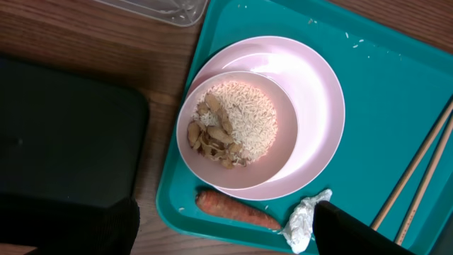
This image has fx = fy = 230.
Q1. To move the view from the carrot @ <233, 211> over to the tissue @ <304, 221>, should the frame pan right or left?
A1. right

Q2. Should a gripper that must stay clear of the tissue @ <304, 221> avoid moving right from the carrot @ <233, 211>, as seen by the camera?
A2. yes

